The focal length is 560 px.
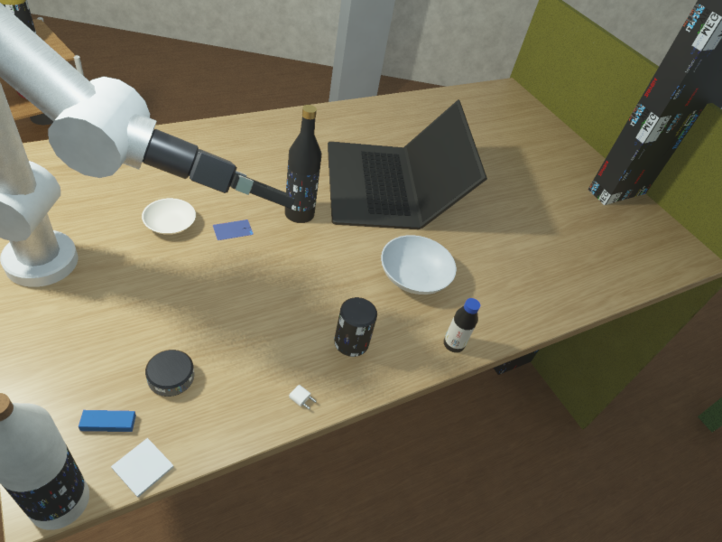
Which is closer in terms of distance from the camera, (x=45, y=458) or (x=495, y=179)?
(x=45, y=458)

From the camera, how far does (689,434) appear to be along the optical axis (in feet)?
7.468

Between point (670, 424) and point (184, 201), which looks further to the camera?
point (670, 424)

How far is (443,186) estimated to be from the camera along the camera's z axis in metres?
1.432

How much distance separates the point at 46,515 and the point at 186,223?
69.2 cm

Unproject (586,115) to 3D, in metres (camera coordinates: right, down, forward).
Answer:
(0.739, -0.511, 1.835)

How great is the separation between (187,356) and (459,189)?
29.52 inches

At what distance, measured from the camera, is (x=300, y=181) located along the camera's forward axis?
1.294 meters

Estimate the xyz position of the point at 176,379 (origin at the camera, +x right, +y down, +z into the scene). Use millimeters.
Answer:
(-336, 198, 1018)

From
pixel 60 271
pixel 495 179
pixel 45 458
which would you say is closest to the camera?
pixel 45 458

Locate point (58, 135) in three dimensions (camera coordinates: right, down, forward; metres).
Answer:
(-0.439, -0.196, 0.812)

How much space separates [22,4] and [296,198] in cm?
125.2

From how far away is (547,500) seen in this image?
6.553ft

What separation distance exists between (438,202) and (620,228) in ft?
1.834

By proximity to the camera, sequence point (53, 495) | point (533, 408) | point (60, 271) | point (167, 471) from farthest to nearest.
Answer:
point (533, 408), point (60, 271), point (167, 471), point (53, 495)

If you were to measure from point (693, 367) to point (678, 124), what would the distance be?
147.4cm

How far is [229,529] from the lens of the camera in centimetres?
177.3

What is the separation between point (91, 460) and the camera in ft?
3.067

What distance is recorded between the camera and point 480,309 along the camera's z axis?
50.88 inches

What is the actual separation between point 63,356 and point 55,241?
0.251 metres

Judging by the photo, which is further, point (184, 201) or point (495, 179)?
point (495, 179)

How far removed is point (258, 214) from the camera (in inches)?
54.74

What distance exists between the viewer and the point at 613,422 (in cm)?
226.1
